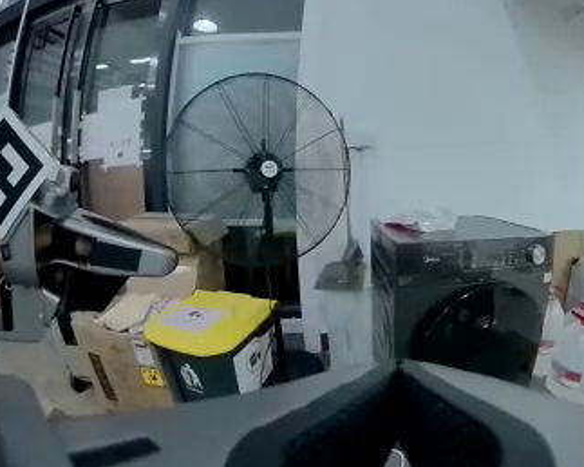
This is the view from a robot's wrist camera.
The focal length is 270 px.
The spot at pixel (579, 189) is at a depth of 1.2 m.
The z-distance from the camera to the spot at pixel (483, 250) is 0.7 m.
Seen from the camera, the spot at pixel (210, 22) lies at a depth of 1.7 m.
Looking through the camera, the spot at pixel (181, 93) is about 1.8 m away.
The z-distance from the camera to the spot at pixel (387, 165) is 1.4 m.
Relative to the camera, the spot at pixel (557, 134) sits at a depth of 1.2 m.
